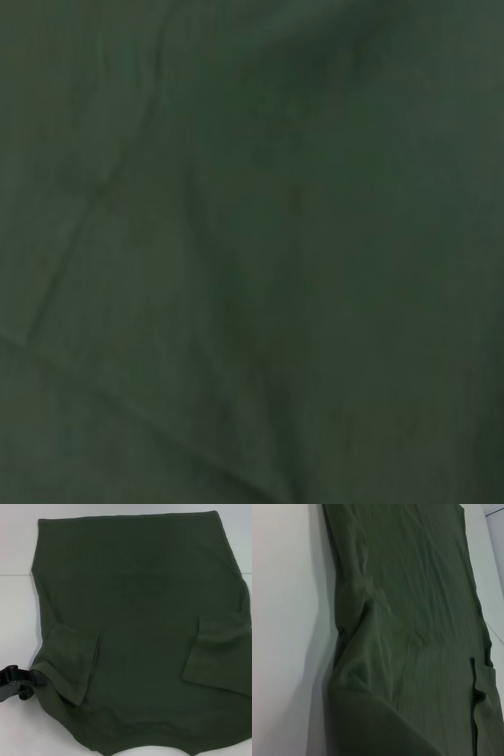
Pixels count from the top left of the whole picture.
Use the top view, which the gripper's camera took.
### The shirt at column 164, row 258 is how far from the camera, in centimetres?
approx. 27.6 centimetres

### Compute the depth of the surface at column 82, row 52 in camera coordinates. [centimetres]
approx. 30.2 centimetres

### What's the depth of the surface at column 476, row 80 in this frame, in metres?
approx. 0.247 metres

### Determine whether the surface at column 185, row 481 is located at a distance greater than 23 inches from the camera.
no

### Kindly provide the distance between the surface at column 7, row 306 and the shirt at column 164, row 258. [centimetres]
approx. 5.8 centimetres

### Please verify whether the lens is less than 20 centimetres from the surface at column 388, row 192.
no

